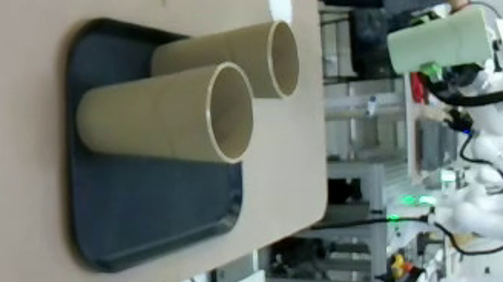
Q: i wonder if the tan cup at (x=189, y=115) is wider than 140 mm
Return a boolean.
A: false
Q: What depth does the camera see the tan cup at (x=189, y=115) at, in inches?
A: Approximately 18.0 in.
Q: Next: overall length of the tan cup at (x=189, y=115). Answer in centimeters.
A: I'd say 16.9 cm.
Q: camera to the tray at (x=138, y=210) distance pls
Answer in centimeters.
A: I'd say 61.1 cm.
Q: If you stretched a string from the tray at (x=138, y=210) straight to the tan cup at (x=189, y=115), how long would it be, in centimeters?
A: Somewhere around 19.9 cm.
